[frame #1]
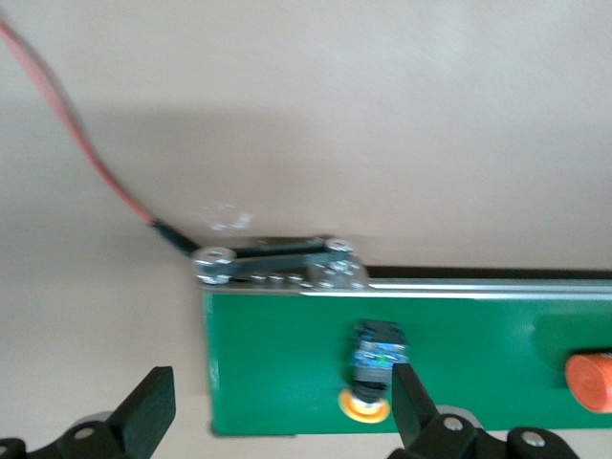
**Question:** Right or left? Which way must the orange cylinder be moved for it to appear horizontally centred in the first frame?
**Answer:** Left

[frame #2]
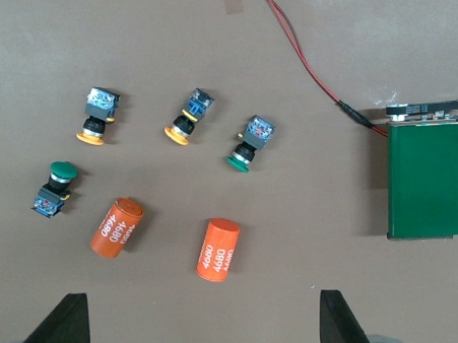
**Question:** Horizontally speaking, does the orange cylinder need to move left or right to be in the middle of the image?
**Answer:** Right

